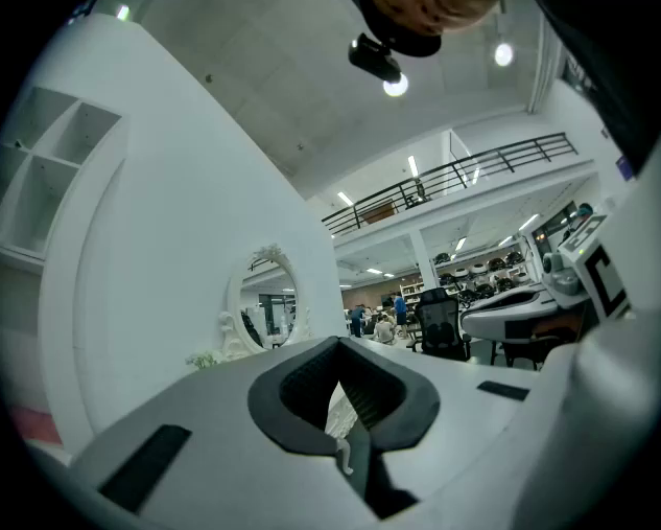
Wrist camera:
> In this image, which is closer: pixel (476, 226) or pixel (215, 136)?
Pixel (215, 136).
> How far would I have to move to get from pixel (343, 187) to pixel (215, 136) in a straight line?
About 4.32 m.
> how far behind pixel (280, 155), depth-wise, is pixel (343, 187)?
About 0.87 m.
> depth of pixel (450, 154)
About 3.15 m.
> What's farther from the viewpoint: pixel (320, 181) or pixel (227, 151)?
Pixel (320, 181).
